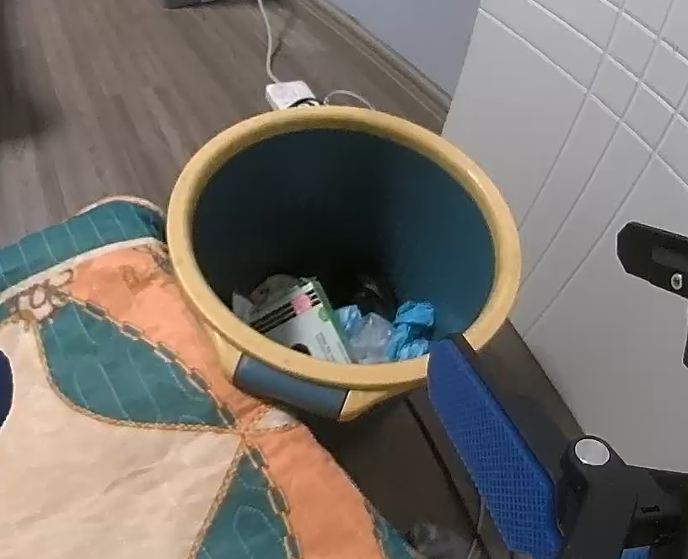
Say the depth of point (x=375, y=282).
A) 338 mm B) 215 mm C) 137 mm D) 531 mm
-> D)
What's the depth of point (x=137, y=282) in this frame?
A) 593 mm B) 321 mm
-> B)
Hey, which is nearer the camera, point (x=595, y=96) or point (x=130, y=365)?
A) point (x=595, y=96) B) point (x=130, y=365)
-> B)
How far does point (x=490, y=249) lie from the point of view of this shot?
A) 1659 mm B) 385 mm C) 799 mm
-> B)
